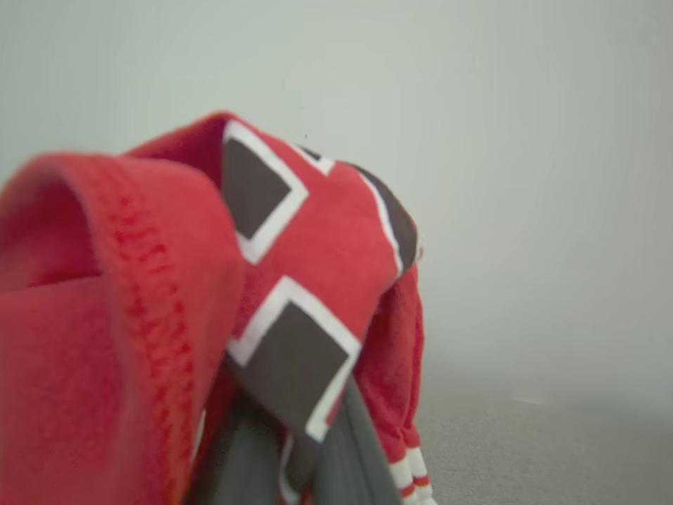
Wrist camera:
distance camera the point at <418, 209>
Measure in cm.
57.4 centimetres
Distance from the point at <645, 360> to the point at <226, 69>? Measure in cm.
89.6 centimetres
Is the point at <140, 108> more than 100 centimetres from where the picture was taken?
no
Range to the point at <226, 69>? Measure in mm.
518 millimetres
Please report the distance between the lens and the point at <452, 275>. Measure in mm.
610 millimetres
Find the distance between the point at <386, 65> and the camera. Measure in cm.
51.6 centimetres
